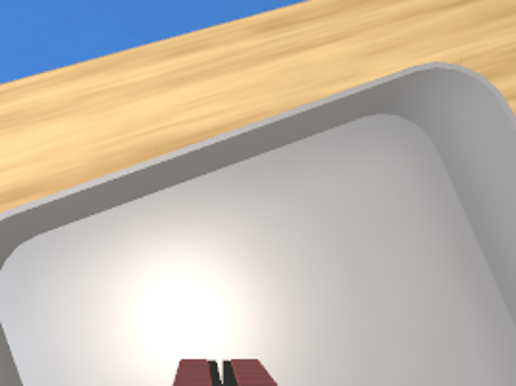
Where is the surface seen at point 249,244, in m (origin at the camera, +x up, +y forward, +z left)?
(-0.033, 0.320, 0.006)

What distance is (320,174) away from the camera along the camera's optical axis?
0.341 meters

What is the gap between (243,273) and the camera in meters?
0.316

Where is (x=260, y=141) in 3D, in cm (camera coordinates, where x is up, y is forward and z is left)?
(2.9, 30.0, 0.0)

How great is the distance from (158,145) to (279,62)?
100 mm

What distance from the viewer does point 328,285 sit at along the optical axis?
0.326 m

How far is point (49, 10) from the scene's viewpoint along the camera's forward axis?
0.959 meters

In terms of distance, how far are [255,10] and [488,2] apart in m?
0.708

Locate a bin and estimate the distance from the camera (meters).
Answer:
(330, 289), 0.325 meters

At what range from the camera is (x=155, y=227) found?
1.017ft

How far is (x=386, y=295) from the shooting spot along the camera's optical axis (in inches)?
13.08

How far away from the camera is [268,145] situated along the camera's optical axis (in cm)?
31.8

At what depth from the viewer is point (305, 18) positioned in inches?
14.44
